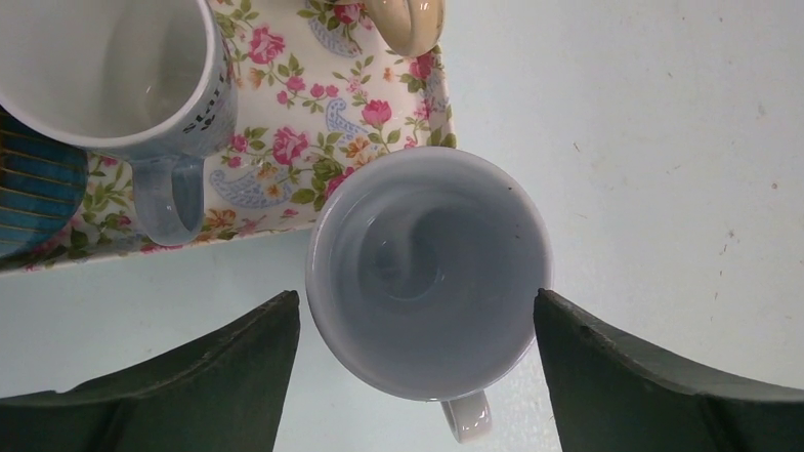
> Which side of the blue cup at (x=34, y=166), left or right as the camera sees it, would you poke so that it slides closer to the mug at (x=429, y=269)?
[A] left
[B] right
[A] left
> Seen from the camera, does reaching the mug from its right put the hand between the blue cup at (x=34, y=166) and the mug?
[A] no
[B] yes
[A] no
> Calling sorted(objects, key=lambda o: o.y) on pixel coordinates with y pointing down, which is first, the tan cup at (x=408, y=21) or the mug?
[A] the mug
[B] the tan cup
[B] the tan cup
